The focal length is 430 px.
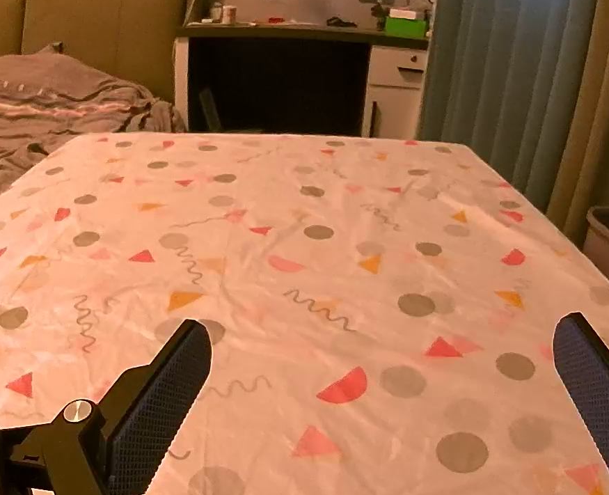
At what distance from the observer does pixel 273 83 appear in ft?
5.541

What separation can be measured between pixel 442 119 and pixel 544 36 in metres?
0.642

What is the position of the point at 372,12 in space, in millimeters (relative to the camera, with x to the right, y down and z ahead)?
(302, -1157, 1844)

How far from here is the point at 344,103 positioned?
1.607 m

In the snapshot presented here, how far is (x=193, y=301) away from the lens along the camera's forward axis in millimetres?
359

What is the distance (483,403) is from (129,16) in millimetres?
1922

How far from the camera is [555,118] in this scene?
0.657m

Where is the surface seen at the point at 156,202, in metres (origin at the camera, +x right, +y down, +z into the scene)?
(-0.190, -0.053, 0.518)

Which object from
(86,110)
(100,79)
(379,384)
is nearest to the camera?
(379,384)

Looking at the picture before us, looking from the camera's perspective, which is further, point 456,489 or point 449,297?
point 449,297

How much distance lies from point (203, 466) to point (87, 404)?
0.178 m

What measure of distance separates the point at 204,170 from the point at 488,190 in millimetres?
425

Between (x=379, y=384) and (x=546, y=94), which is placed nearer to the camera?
(x=379, y=384)

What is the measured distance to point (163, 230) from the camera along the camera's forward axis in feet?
1.507

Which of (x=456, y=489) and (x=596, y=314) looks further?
(x=596, y=314)

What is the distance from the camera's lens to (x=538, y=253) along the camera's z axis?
434 millimetres

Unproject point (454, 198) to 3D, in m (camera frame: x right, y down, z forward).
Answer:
(0.206, -0.068, 0.559)

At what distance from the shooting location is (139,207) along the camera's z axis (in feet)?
1.655

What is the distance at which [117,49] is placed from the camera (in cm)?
158.1

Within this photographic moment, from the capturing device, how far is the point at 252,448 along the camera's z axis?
23.9 cm

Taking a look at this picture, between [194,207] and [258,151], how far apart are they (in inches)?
8.82

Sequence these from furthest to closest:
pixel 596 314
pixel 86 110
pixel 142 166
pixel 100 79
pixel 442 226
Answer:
pixel 100 79, pixel 86 110, pixel 142 166, pixel 442 226, pixel 596 314

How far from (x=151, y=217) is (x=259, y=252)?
5.97 inches
